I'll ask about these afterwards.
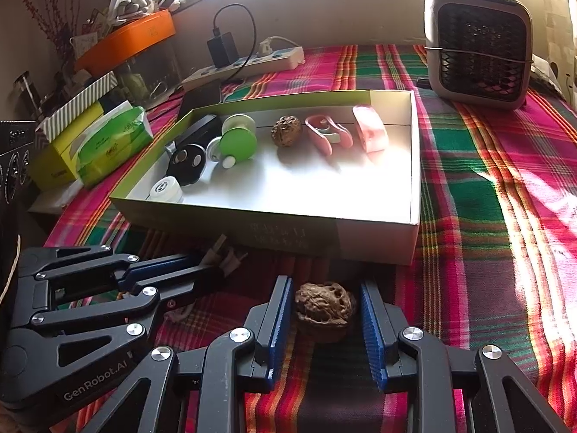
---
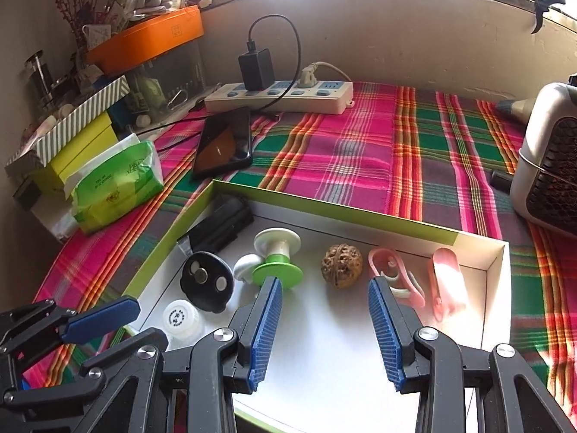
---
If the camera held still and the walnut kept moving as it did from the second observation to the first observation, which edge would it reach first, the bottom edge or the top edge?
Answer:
the top edge
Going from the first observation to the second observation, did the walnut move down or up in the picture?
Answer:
down
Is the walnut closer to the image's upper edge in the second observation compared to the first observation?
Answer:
no
